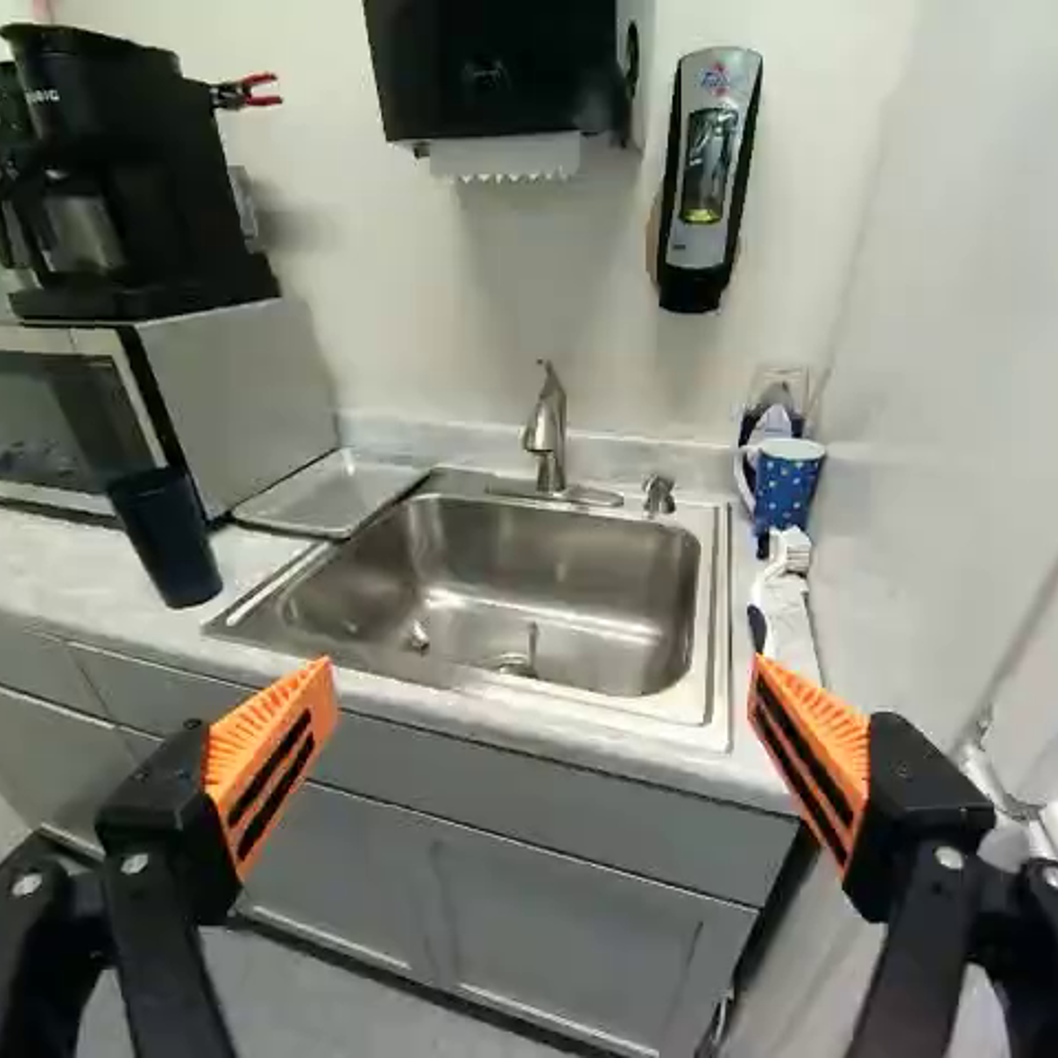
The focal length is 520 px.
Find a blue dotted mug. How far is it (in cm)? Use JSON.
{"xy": [783, 479], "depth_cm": 71.9}
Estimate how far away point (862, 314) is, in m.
0.63
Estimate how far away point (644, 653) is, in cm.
84.7
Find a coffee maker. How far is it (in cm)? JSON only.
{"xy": [122, 177], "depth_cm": 67.4}
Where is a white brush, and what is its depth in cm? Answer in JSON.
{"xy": [783, 583], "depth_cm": 67.8}
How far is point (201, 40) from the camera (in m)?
0.80
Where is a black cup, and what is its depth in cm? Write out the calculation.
Position in the image: (166, 538)
Endpoints: (142, 473), (205, 599)
Span in the image = √((205 - 142)² + (599 - 473)²) = 141 px
True span ≈ 17.2 cm
Distance = focal length · true span / span in the image = 520 · 17.2 / 141 = 63.4 cm
